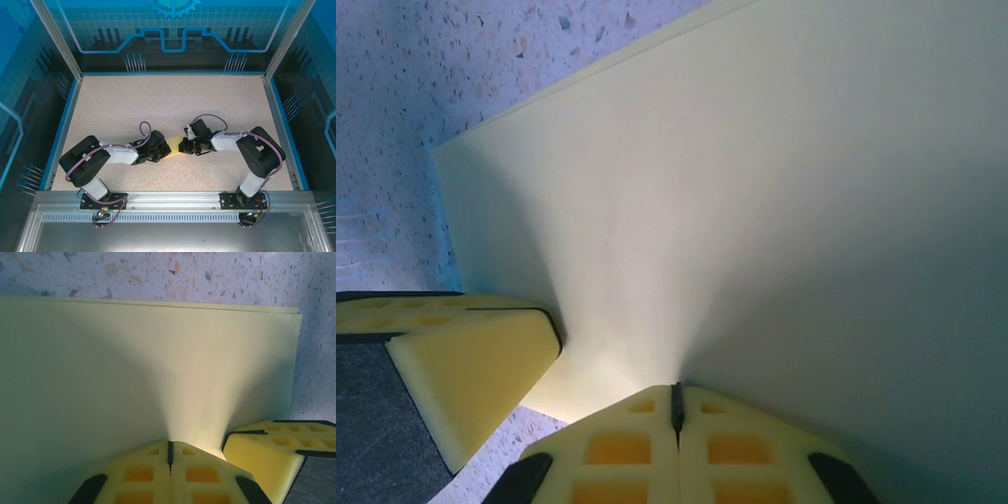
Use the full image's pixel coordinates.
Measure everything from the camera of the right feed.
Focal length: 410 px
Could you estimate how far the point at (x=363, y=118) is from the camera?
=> 19.5 centimeters
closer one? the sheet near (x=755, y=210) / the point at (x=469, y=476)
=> the sheet near (x=755, y=210)
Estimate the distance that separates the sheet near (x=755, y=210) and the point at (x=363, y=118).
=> 21.2 centimeters
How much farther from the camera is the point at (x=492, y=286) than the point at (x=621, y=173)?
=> 5.1 centimeters
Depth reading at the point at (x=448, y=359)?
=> 9.4 centimeters
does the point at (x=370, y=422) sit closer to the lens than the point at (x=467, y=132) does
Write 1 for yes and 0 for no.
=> 1
